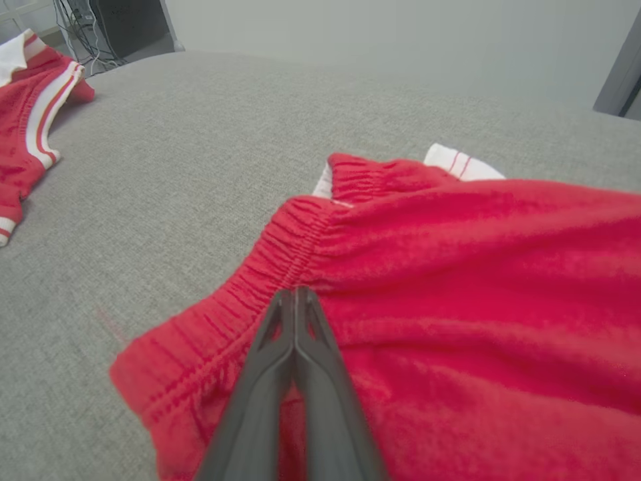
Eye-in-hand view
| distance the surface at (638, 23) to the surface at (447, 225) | 516 mm. |
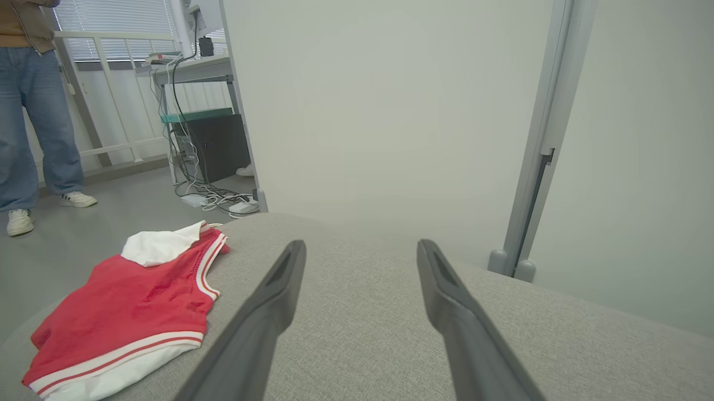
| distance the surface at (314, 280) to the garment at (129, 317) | 222 mm. |
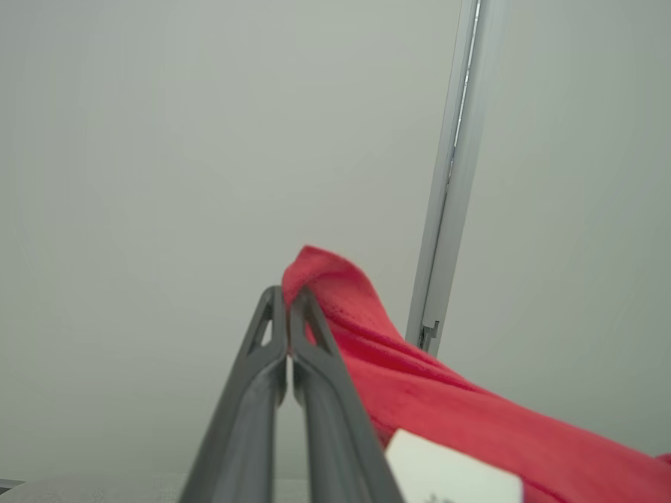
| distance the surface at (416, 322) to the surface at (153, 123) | 607 mm. |
